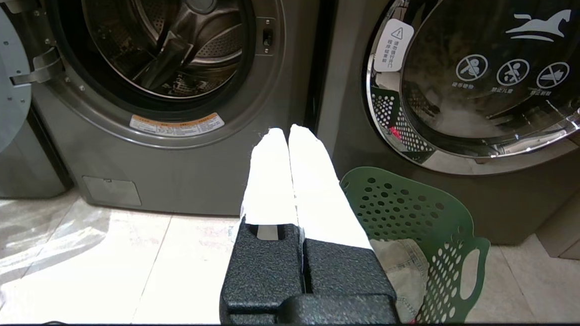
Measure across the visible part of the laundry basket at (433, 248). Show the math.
True span ≈ 32.4 cm
Opposite edges: (385, 170), (471, 309)
Apparent span = √((471 − 385)² + (309 − 170)²) = 163 px
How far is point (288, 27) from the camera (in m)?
0.65
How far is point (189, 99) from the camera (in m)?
0.88
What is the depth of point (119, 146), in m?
0.87
